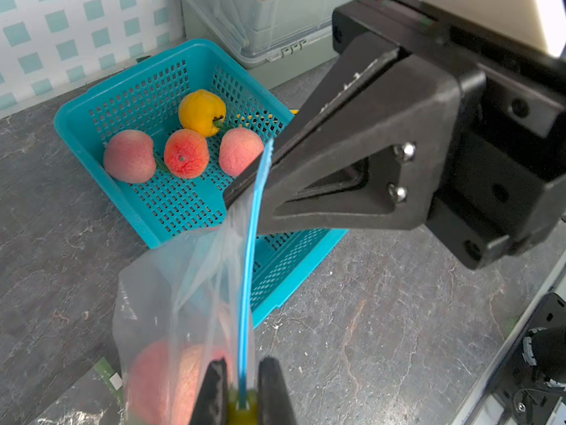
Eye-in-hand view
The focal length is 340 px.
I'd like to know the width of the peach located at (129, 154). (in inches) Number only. 2.7
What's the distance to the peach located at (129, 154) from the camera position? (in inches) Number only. 18.6
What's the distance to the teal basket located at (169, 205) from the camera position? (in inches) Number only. 20.0
